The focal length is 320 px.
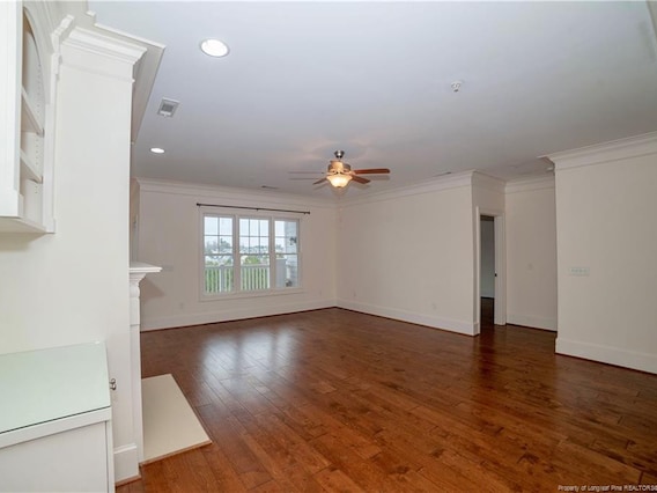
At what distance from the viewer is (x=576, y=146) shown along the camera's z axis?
159 inches

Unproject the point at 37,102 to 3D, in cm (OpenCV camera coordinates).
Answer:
(-142, -70, 151)

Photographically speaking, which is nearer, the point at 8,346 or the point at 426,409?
the point at 8,346

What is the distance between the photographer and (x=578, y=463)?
2.17 meters

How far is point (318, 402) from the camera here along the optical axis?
2.93 m

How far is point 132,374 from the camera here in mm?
1989

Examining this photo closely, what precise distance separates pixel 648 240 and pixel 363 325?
12.9 ft

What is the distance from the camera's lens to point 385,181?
19.0 feet

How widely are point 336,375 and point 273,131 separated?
8.83 feet

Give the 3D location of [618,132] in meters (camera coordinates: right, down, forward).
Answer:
(3.07, -1.21, 3.61)

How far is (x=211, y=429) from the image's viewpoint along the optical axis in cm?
244

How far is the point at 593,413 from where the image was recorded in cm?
283

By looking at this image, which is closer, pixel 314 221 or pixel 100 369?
pixel 100 369

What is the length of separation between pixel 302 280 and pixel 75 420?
6333 mm

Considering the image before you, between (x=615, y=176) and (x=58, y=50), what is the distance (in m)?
5.39

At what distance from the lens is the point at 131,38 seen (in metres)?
1.82

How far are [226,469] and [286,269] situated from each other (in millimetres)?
5320

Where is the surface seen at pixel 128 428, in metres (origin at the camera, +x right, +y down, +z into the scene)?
(-1.21, 1.10, 1.90)

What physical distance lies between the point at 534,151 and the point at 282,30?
12.1 feet

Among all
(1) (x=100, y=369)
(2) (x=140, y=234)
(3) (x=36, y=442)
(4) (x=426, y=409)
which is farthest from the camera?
(2) (x=140, y=234)

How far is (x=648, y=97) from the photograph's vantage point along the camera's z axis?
281 cm

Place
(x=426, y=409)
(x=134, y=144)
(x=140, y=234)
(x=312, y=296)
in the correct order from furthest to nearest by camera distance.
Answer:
(x=312, y=296)
(x=140, y=234)
(x=134, y=144)
(x=426, y=409)

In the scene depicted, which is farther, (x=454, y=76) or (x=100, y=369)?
(x=454, y=76)
